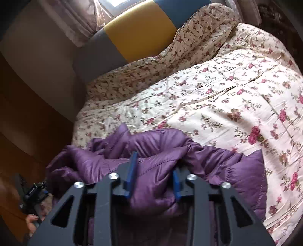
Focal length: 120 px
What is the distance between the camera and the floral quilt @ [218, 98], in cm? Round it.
It's 23 centimeters away.

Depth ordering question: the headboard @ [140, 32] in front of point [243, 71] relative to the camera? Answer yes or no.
no

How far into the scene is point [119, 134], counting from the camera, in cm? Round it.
26 centimeters, roughly.

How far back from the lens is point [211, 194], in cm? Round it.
About 6 centimeters from the camera.

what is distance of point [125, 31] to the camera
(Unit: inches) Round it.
21 inches.

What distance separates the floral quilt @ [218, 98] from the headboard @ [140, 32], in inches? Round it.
The distance is about 25 inches.

